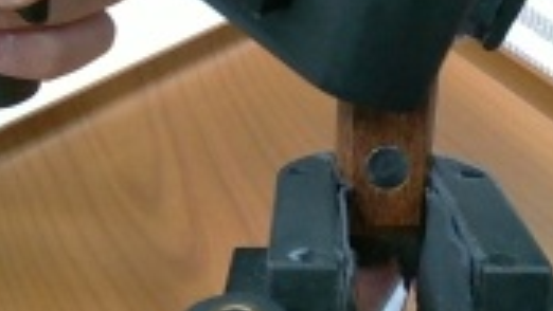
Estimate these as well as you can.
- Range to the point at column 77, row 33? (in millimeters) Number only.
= 183
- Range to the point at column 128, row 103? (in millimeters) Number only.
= 306
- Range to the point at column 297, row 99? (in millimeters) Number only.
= 286
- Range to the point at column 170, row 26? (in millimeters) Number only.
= 353
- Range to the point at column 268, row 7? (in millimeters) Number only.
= 87
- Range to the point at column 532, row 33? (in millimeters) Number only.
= 290
